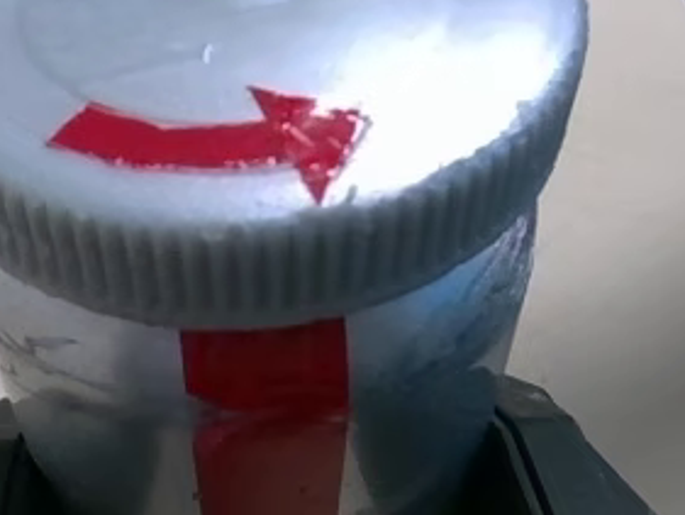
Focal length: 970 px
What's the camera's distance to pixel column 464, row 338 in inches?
About 3.2 in
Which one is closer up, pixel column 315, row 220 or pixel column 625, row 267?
Pixel column 315, row 220
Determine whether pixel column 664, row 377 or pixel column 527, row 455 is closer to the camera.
Pixel column 527, row 455
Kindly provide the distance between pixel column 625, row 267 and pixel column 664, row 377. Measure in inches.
About 1.8 in
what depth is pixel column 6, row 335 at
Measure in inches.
About 3.1 in
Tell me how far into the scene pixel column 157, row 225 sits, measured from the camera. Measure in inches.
About 2.4 in
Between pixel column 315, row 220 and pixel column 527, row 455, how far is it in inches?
About 2.0 in
